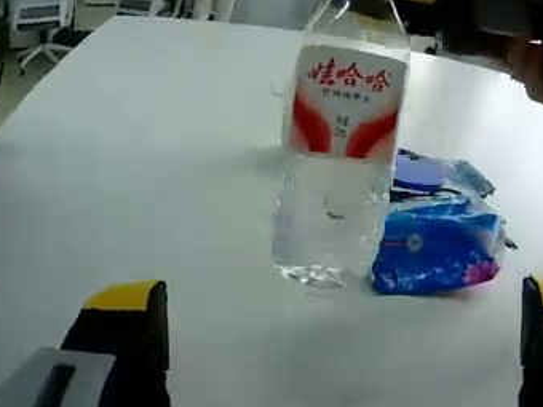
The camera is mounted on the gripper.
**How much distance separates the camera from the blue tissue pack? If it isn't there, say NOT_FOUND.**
The depth is 28.6 cm.

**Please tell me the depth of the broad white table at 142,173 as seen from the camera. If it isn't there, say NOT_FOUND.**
35.9 cm, roughly.

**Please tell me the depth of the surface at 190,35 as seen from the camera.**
Roughly 82.0 cm from the viewpoint.

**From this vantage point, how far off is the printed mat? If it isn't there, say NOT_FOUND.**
NOT_FOUND

